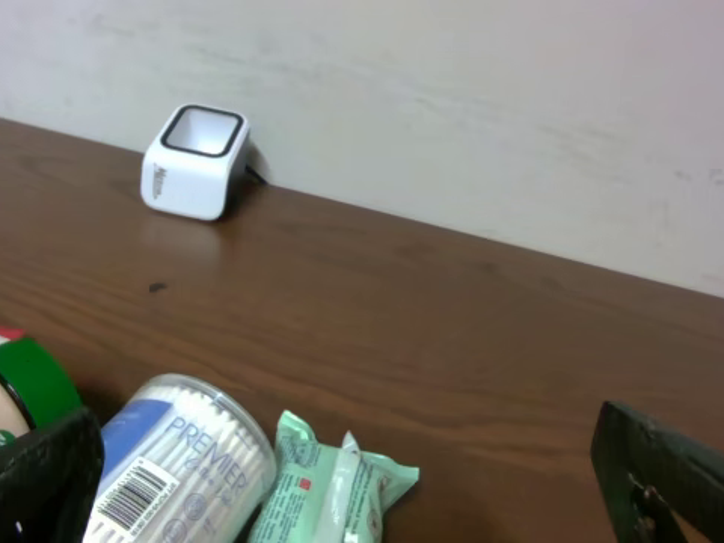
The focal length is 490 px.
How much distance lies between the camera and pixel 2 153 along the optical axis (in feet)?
1.772

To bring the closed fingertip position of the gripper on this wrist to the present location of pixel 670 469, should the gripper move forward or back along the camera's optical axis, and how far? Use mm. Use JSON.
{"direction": "back", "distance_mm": 19}

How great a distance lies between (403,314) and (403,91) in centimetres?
26.8

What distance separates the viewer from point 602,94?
1.747ft

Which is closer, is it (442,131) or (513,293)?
(513,293)

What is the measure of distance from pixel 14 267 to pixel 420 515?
0.355m

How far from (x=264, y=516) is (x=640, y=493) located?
178mm

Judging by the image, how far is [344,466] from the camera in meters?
0.248

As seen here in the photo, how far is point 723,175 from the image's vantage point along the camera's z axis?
55.8 cm

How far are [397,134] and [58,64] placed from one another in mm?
433

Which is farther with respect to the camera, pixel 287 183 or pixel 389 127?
pixel 287 183

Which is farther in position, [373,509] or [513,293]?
[513,293]

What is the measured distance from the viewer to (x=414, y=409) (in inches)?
13.52

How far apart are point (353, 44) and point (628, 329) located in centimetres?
41.8

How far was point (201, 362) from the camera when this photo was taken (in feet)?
1.101

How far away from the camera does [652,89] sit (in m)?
0.525

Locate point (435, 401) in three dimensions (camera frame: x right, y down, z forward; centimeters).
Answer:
(5.2, 9.4, 35.6)

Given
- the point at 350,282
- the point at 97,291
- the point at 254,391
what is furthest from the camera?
the point at 350,282

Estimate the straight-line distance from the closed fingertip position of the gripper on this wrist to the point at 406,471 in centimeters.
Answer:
19.9

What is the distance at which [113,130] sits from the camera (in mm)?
621

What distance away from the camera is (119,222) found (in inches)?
18.44

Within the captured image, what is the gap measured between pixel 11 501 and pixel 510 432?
32.7cm

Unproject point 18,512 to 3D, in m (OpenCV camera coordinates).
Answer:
(-0.051, 0.036, 0.070)

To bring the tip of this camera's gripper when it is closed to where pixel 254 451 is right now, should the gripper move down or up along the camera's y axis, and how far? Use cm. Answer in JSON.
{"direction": "down", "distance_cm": 4.5}

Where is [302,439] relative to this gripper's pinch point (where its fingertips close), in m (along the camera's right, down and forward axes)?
(-0.028, 0.058, 0.173)

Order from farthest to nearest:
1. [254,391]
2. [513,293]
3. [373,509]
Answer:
[513,293] → [254,391] → [373,509]

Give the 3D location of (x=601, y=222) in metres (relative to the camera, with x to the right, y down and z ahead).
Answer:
(0.286, -0.059, 0.600)
